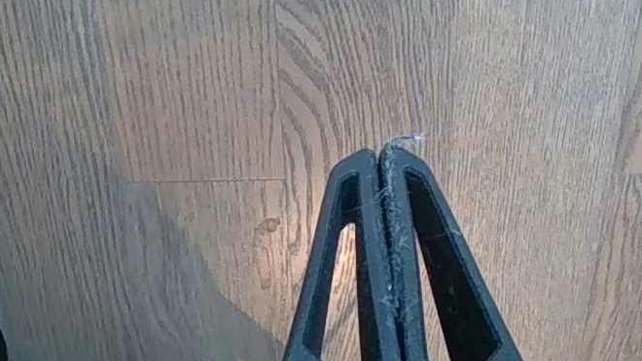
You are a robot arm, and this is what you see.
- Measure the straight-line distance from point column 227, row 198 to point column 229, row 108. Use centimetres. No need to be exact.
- 7 cm
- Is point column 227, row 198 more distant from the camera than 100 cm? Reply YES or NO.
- NO
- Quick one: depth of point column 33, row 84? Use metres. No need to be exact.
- 0.46 m
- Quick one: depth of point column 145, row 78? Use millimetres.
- 457 mm
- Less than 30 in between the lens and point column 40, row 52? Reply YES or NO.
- YES
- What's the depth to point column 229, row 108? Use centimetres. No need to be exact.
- 46 cm
